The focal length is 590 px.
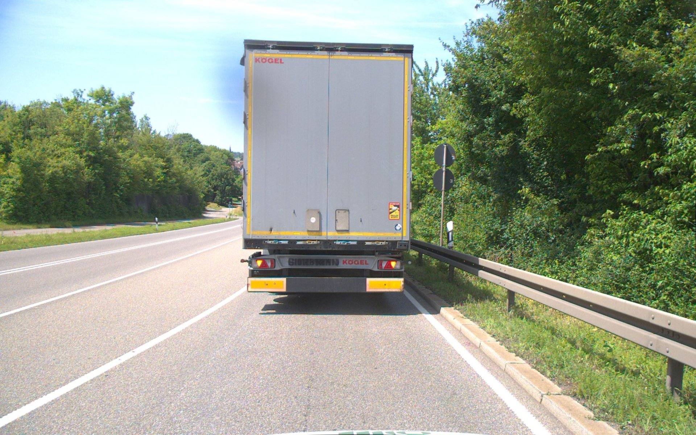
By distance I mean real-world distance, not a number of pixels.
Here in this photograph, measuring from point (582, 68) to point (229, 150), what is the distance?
7138mm

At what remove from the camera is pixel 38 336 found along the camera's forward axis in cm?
718

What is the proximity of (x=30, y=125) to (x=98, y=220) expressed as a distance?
87.2ft

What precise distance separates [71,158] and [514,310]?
163ft

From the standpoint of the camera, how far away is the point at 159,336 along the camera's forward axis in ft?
23.6

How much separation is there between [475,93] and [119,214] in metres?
53.5

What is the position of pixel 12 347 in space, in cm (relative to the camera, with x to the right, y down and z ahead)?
(-383, 142, 657)

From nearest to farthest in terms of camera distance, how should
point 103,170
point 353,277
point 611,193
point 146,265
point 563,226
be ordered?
point 353,277
point 611,193
point 563,226
point 146,265
point 103,170

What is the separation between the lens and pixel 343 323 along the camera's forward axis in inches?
329

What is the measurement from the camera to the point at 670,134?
877 centimetres

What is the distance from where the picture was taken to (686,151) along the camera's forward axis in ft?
28.2

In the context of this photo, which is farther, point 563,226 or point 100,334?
point 563,226

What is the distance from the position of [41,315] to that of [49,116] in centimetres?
7308

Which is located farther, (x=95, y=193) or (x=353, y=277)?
(x=95, y=193)

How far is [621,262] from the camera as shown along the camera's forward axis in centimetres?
916

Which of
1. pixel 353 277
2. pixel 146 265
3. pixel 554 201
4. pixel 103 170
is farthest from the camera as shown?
pixel 103 170

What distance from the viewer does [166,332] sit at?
24.5ft

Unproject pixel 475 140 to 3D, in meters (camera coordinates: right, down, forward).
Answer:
(4.04, -2.35, 19.50)

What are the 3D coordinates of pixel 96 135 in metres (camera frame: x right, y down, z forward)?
(-24.24, -7.05, 55.07)

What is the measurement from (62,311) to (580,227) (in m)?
11.5

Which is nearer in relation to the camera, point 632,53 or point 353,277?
point 632,53

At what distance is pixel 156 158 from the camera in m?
74.3

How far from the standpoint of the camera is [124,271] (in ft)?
48.6
